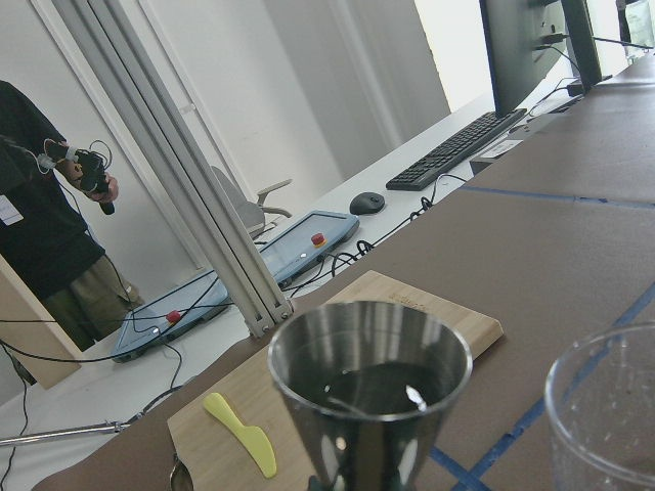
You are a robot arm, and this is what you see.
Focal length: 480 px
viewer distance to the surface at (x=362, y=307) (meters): 0.210
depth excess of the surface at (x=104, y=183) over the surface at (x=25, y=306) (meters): 0.163
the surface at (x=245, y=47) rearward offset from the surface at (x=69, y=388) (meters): 1.420
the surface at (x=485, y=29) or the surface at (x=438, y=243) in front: surface at (x=438, y=243)
